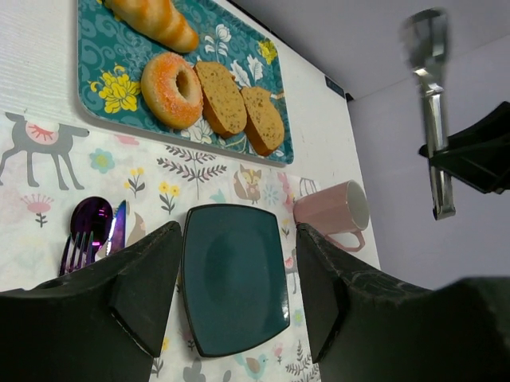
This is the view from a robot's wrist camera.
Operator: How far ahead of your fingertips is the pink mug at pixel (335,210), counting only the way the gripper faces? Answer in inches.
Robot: Around 8.4 inches to go.
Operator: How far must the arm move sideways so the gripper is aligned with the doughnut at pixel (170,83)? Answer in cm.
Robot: That's 9.1 centimetres left.
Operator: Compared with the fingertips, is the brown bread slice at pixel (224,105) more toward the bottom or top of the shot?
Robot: The brown bread slice at pixel (224,105) is closer to the top edge than the fingertips.
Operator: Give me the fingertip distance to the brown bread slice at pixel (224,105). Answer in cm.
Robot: Distance is 33.9 centimetres.
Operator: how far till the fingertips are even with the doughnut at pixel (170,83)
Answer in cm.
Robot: Estimated 25.9 centimetres.
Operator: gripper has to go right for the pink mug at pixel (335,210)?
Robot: yes
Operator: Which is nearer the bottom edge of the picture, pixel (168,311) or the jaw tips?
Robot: Pixel (168,311) is nearer the bottom of the picture than the jaw tips.
